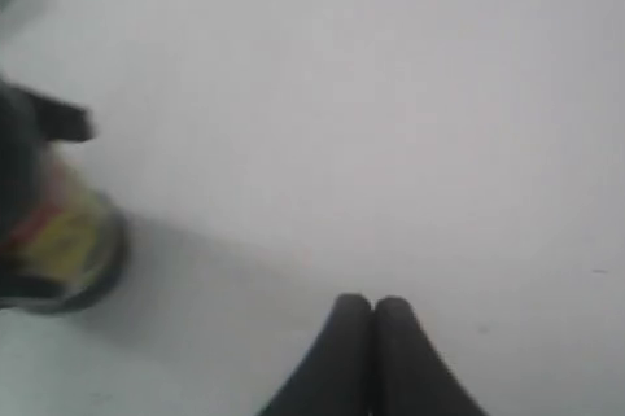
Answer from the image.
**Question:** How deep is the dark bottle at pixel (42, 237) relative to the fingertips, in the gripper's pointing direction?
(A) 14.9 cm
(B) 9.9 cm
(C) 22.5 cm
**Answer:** B

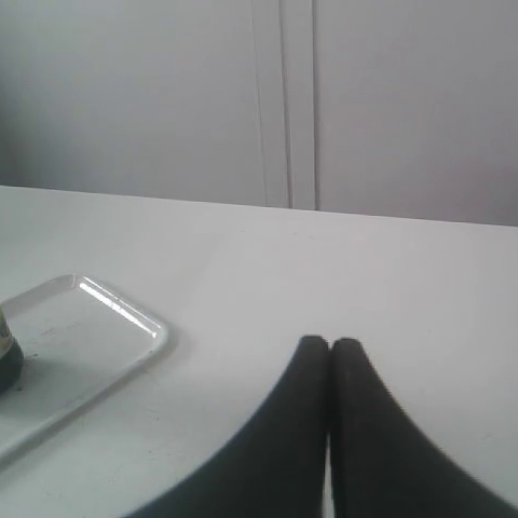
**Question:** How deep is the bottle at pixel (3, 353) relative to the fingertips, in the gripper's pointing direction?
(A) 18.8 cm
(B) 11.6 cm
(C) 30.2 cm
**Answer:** C

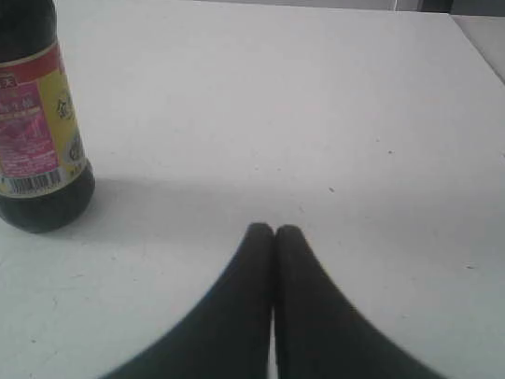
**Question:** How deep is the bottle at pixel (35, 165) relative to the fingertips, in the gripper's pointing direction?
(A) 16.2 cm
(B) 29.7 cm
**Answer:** A

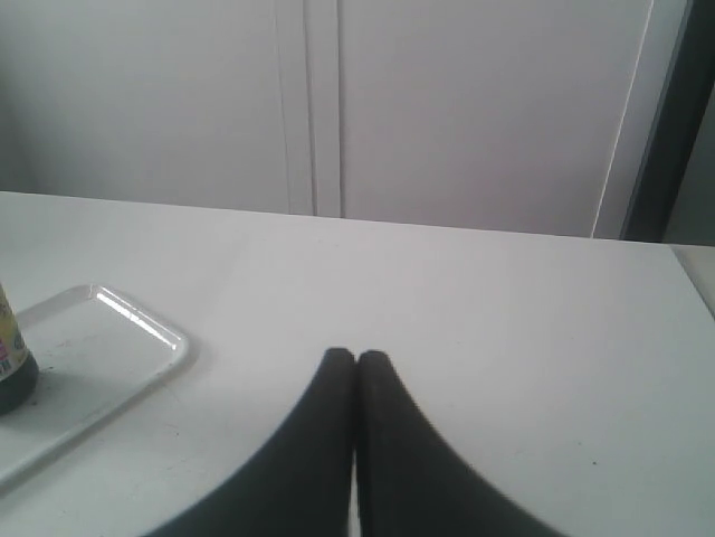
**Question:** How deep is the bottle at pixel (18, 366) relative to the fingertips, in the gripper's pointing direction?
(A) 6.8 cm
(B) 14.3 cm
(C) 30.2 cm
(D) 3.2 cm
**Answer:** C

